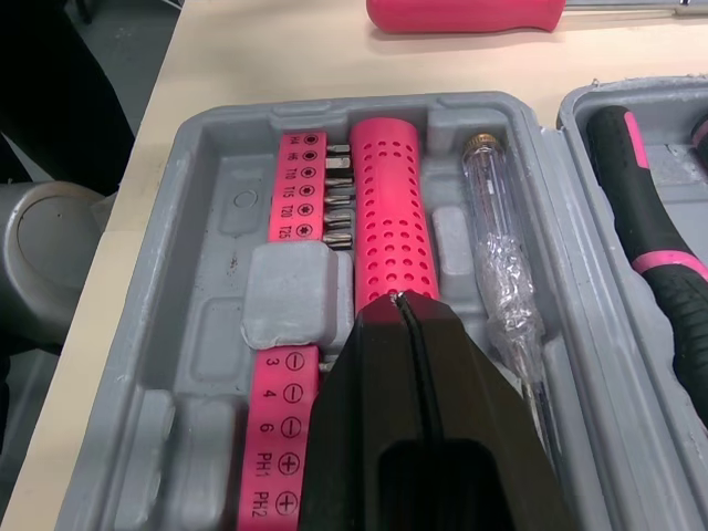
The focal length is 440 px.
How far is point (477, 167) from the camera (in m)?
0.14
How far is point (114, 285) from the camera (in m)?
0.14
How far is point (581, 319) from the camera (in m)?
0.10
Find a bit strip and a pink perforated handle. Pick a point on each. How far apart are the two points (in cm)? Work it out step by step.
Bit strip: at (292, 221), depth ≈ 12.9 cm
Pink perforated handle: at (394, 210), depth ≈ 12.5 cm
Difference in the image plane ≈ 3.0 cm
Depth difference = 12.9 - 12.5 = 0.4 cm
Total distance = √(difference in the image plane² + depth difference²) = √(3.0² + 0.4²) = 3.0 cm
